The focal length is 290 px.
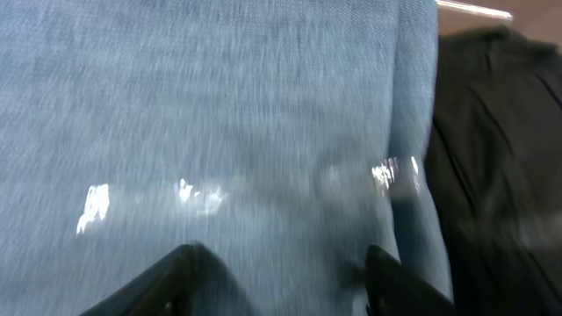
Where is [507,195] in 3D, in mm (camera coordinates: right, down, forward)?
(101, 17, 127)

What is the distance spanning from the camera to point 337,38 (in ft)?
0.381

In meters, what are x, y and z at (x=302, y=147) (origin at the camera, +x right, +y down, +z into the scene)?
(0.008, -0.004, 0.109)

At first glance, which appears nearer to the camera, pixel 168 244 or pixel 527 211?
pixel 168 244

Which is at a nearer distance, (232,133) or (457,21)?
(232,133)

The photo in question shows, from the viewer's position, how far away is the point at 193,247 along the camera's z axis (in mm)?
97

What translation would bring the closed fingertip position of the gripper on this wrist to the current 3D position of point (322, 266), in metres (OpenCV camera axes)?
(0.015, 0.004, 0.003)

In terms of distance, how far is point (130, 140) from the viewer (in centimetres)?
10.5

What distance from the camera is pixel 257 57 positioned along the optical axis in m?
0.113

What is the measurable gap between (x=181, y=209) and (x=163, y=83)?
48 millimetres

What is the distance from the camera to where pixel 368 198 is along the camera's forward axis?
10.6 cm

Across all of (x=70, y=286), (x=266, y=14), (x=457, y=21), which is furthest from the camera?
(x=457, y=21)

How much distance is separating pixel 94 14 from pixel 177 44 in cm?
3.5

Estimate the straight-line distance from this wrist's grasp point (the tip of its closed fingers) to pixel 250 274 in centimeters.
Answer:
1.1

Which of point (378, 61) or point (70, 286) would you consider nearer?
point (70, 286)

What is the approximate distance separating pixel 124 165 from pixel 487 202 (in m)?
0.153

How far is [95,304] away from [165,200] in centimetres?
4.0

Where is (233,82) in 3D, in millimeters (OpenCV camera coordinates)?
(-19, -29, 111)

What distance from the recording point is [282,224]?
3.98 inches

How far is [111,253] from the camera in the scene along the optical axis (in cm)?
9.6

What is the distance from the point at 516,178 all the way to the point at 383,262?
0.093 metres

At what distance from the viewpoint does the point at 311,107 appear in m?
0.113

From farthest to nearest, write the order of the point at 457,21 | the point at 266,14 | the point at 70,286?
the point at 457,21
the point at 266,14
the point at 70,286

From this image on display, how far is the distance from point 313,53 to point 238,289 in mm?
92

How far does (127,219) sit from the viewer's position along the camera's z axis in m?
0.098

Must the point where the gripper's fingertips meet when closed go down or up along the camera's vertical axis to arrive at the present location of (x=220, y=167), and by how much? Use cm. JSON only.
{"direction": "up", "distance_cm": 3.1}

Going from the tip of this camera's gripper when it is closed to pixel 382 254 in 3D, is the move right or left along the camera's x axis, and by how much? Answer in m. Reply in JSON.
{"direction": "right", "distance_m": 0.030}
